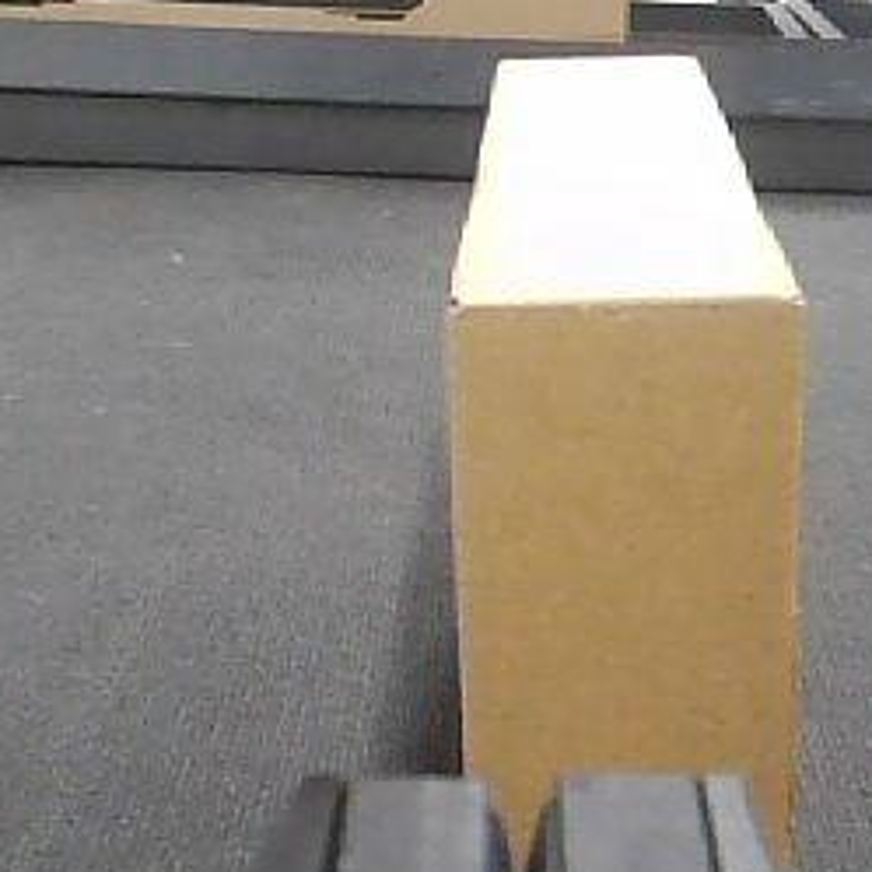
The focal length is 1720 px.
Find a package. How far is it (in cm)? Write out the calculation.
Pixel: (625, 299)
Edge pixels: (453, 457), (800, 457)
Size in the image = 800 − 453 = 347 px
Actual size ≈ 5.2 cm
Depth = focal length × actual size ÷ size in the image = 1720 × 5.2 ÷ 347 = 25.8 cm
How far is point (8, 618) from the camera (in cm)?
47.4
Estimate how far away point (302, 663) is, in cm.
45.5
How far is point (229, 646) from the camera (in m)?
0.462
